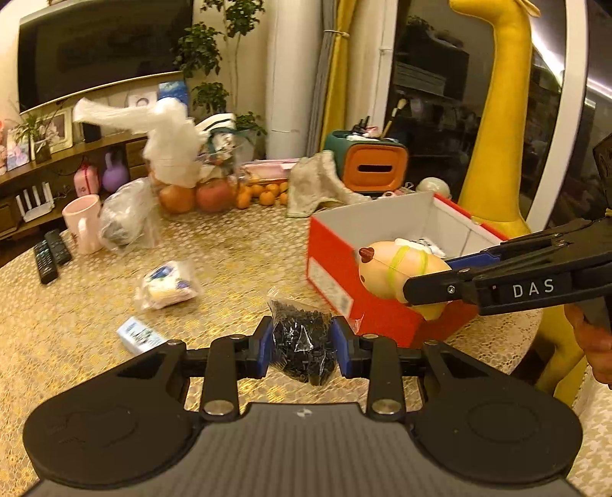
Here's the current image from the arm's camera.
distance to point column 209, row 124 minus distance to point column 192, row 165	76 mm
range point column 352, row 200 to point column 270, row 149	1350 mm
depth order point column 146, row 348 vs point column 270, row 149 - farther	point column 270, row 149
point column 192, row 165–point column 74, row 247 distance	313 mm
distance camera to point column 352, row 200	615 mm
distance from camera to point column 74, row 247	460 mm
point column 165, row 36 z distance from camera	1186 mm
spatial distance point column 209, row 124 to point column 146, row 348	502 mm
